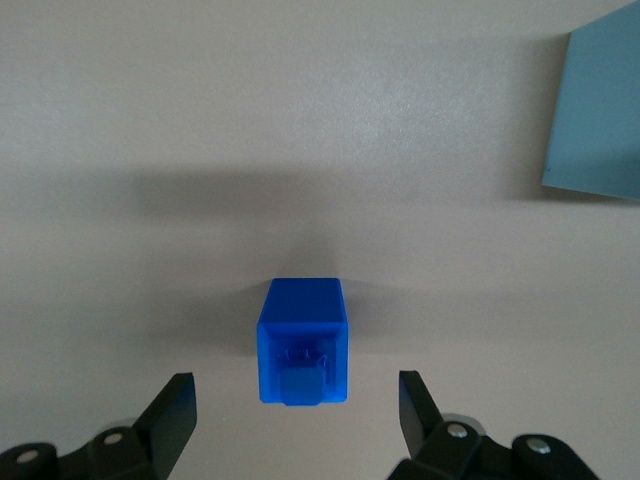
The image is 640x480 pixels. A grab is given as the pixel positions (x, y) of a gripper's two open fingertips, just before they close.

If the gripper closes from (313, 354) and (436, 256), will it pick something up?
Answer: No

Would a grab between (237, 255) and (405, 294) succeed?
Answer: No

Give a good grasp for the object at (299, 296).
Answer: [[241, 346], [364, 345]]

